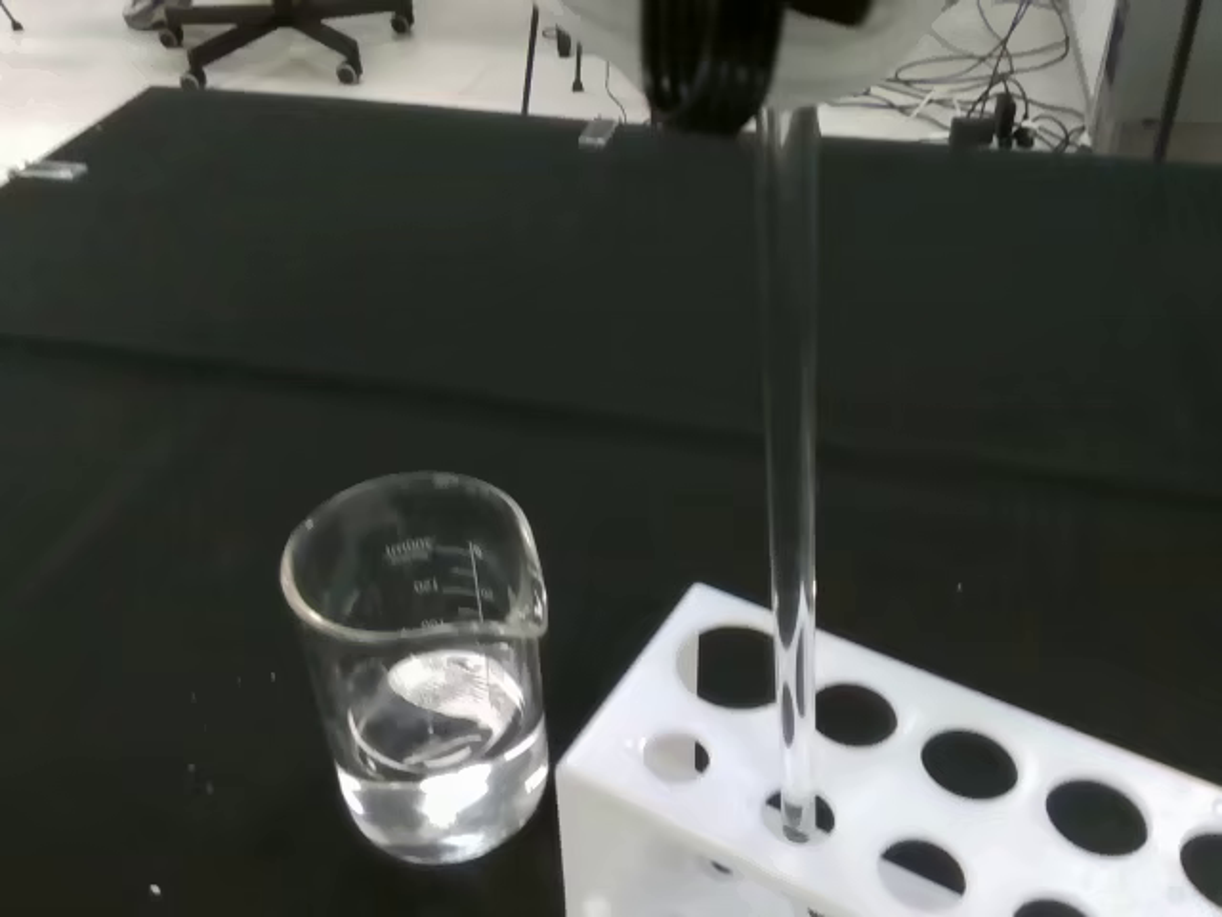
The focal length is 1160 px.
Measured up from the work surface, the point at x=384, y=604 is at 56 mm.
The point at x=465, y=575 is 61 mm above the work surface.
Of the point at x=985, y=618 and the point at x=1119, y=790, the point at x=985, y=618 is lower.
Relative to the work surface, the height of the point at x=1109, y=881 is 89 mm.
